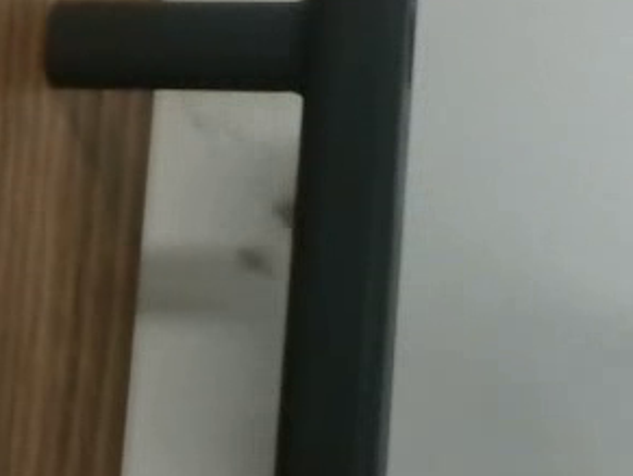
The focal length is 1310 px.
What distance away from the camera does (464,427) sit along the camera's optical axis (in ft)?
0.803

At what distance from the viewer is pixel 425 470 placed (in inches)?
9.63

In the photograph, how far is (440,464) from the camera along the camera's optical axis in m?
0.244

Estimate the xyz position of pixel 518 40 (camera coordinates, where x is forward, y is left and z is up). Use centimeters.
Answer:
(25.9, -3.9, 3.8)

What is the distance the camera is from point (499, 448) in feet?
0.797

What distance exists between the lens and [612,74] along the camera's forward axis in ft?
0.831

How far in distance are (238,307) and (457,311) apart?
1.70 inches

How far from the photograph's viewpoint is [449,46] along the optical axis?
26.1 centimetres

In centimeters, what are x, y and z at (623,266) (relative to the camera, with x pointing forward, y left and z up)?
(24.6, -5.7, -0.5)

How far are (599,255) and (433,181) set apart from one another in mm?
35

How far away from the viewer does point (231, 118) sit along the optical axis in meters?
0.267

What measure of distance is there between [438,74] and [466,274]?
0.133 ft

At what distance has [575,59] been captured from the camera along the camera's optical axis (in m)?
0.255

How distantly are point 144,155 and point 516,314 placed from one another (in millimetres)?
80

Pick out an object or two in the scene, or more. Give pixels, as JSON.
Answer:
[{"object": "handle", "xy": [338, 294]}]
